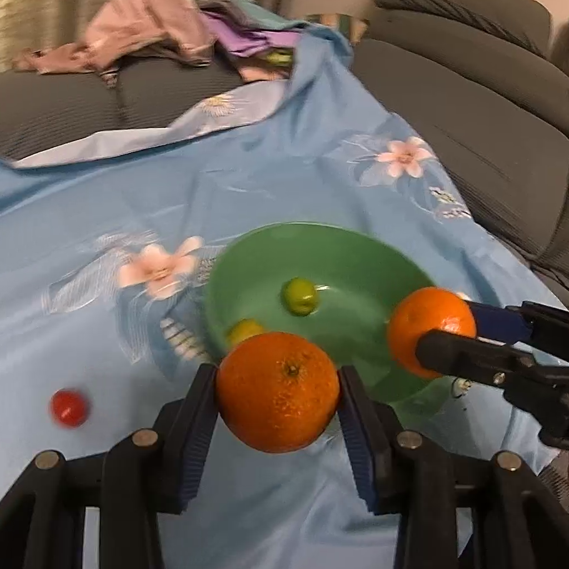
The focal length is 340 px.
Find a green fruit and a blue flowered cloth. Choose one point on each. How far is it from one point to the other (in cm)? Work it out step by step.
Green fruit: at (299, 296), depth ≈ 32.9 cm
Blue flowered cloth: at (59, 270), depth ≈ 32.0 cm
Gap across the image ≈ 26.6 cm
Depth gap = 32.9 − 32.0 = 0.9 cm
Distance = √(gap across the image² + depth gap²) = √(26.6² + 0.9²) = 26.6 cm
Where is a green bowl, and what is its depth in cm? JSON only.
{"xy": [337, 264], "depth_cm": 35.3}
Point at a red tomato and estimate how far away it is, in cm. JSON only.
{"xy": [68, 407], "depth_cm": 20.7}
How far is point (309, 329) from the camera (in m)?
0.331
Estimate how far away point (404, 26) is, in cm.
74.5
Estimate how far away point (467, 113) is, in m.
0.652
